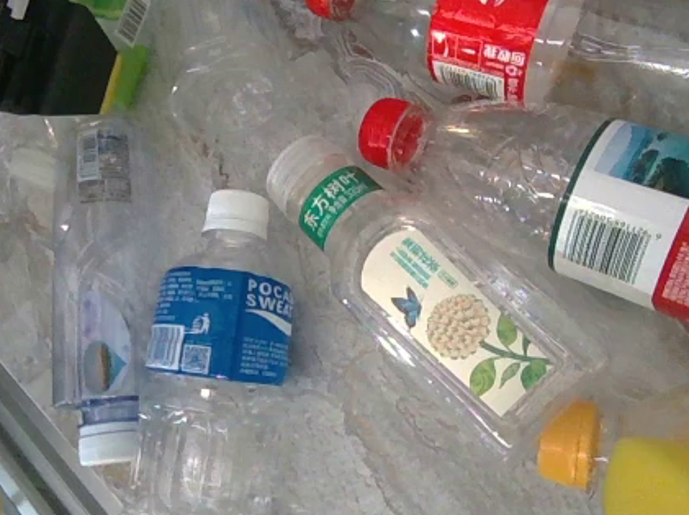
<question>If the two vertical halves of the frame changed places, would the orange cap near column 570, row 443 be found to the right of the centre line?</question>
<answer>no</answer>
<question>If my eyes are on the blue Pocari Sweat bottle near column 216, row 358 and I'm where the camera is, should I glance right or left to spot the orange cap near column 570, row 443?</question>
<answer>right</answer>
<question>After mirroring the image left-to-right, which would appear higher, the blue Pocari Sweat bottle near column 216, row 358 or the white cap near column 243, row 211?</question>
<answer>the white cap</answer>
